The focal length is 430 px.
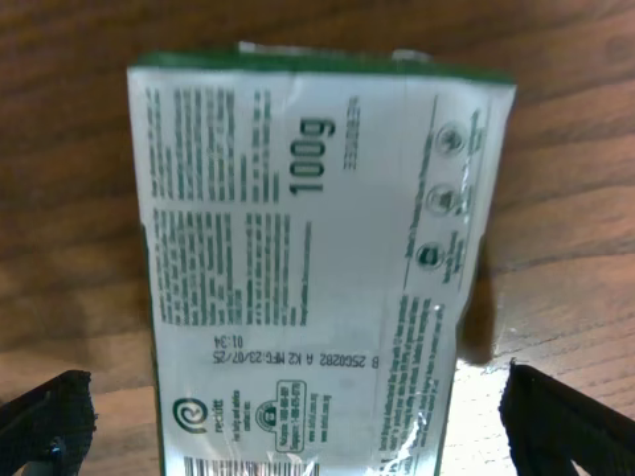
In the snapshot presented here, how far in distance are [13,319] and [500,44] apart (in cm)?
12.3

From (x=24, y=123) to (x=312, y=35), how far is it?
0.202 feet

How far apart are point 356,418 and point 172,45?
7.8 centimetres

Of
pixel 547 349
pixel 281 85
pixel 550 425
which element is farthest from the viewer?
pixel 547 349

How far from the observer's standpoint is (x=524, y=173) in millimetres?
93

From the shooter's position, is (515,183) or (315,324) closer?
(315,324)

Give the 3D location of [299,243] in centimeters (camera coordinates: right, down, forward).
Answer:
(-0.3, 0.1, 6.4)

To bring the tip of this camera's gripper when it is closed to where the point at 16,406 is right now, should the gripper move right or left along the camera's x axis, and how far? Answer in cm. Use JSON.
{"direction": "left", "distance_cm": 4.6}

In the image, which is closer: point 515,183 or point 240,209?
point 240,209

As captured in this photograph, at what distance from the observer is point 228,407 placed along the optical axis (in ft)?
0.24

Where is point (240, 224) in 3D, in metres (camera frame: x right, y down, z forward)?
(-0.012, -0.002, 0.063)

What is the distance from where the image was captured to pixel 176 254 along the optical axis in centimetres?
6.4

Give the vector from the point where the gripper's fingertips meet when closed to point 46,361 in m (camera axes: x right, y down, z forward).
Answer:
(-0.060, -0.003, 0.006)

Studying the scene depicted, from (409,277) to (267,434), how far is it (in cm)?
3.8

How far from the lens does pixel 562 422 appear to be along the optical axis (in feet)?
0.25

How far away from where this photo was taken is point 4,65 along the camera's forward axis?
3.18 inches

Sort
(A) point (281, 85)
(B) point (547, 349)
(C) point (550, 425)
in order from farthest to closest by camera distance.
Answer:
1. (B) point (547, 349)
2. (C) point (550, 425)
3. (A) point (281, 85)

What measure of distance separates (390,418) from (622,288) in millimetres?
65

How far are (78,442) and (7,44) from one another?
82mm

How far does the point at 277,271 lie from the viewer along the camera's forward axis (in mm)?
66

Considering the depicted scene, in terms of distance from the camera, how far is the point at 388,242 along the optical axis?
65mm

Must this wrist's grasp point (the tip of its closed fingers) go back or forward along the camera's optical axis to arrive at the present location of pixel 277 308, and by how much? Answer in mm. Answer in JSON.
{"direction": "back", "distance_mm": 27}

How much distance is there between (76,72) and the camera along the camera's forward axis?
0.08 metres

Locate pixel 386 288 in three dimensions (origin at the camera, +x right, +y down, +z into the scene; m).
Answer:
(0.011, 0.008, 0.068)

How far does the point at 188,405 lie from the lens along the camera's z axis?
0.07 m

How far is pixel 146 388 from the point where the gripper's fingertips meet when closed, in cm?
3.7

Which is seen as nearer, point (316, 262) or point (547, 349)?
point (316, 262)
